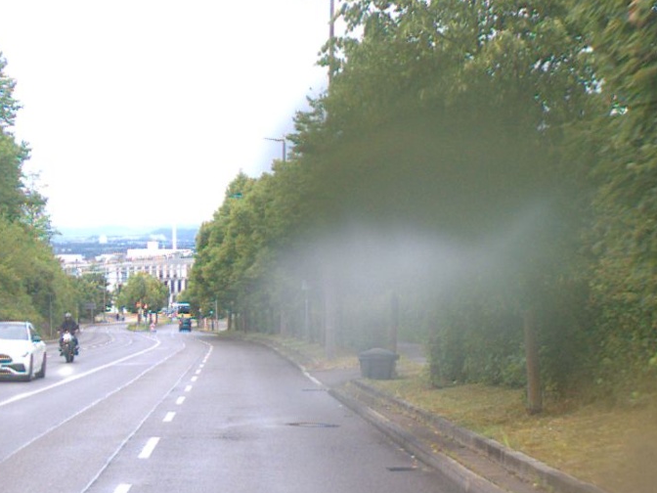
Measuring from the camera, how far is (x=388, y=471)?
1667 centimetres

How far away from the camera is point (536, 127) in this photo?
1990cm

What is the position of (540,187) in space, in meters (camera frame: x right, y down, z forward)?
(2.57, -0.68, 19.39)

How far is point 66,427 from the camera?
22.9m

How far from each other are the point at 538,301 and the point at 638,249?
7.91m

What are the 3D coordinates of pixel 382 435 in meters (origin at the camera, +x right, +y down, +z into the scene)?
(0.76, 2.53, 22.09)

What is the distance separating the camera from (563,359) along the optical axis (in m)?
21.2

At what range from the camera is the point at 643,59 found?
9399 millimetres

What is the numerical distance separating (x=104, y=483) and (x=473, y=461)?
3776 mm

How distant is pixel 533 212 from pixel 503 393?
22.2ft

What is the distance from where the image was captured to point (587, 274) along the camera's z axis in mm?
17751

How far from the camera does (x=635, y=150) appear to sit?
9.29 m

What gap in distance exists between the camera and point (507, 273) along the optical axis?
59.9 ft

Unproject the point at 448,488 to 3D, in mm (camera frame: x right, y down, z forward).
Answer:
(1151, 2212, 15122)

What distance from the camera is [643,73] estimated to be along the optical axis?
9.02m
